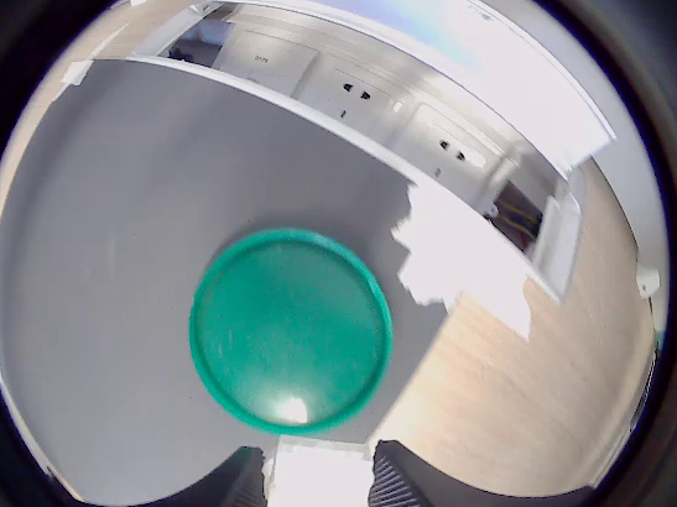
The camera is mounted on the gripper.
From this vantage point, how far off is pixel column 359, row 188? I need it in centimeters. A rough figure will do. Looks like 15 cm.
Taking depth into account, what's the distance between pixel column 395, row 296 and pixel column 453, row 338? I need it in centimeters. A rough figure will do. Approximately 4 cm.
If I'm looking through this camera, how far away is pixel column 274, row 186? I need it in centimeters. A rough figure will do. Close to 15 cm.
